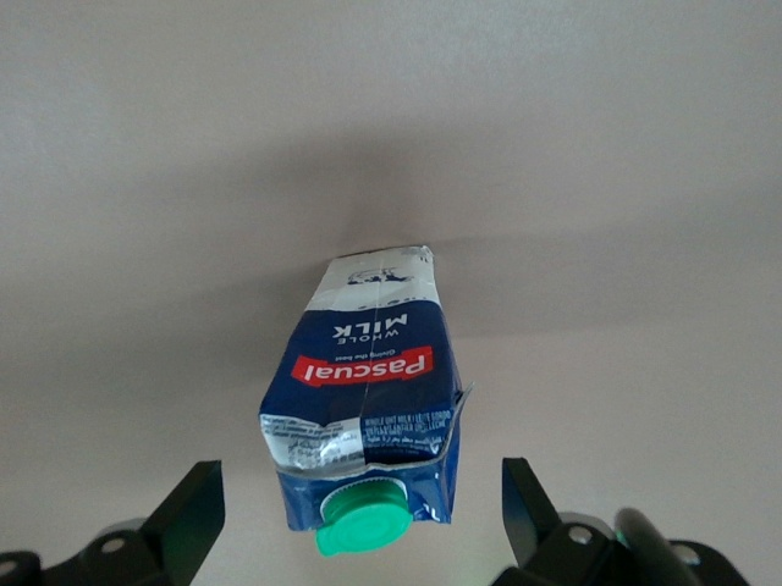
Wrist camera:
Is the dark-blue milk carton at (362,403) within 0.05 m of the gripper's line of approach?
Yes
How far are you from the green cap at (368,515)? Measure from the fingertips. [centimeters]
1.6 cm
